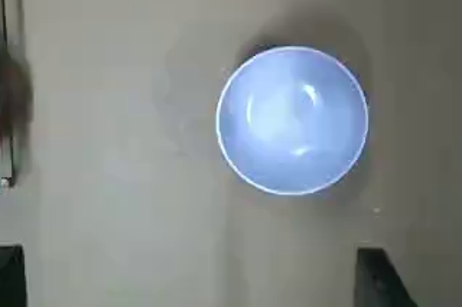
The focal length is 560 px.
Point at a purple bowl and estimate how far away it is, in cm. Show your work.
Position in the image: (290, 121)
Opposite edges: (215, 121), (368, 121)
Apparent span = 368 - 215 = 153 px
True span ≈ 13.8 cm
Distance = focal length * true span / apparent span = 560 * 13.8 / 153 = 50.5 cm
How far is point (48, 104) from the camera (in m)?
0.563
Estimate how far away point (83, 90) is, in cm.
56.0
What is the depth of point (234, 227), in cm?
56.9
